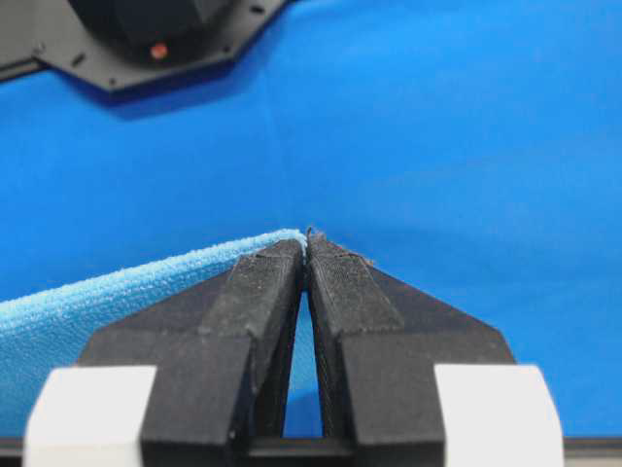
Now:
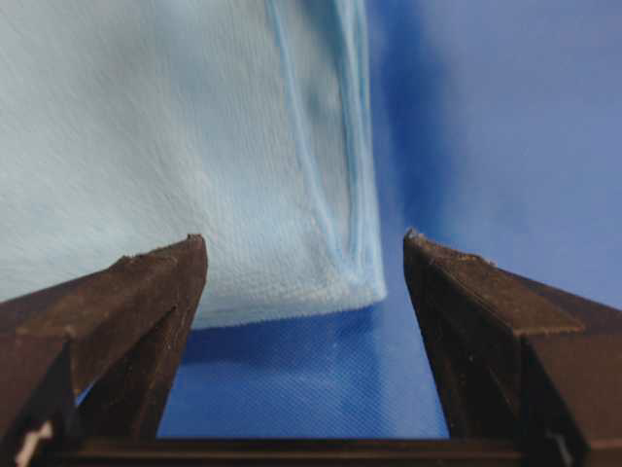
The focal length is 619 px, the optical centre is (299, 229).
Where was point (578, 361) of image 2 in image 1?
on the gripper
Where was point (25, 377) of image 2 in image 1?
on the gripper
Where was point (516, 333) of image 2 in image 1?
on the gripper
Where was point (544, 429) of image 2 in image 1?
on the gripper
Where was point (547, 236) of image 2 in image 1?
out of view
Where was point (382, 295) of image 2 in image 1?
out of view
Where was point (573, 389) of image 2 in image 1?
on the gripper
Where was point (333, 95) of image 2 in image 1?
out of view
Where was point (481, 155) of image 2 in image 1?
out of view
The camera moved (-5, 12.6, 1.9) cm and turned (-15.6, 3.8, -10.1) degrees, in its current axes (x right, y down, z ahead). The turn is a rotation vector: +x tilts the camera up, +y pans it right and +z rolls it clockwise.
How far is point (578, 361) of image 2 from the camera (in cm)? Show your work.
In image 1: it moves with the camera, so can't triangulate
Depth by eye ~ 8.9 cm
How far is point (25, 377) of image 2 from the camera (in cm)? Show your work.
In image 1: it moves with the camera, so can't triangulate
Depth by eye ~ 8.9 cm
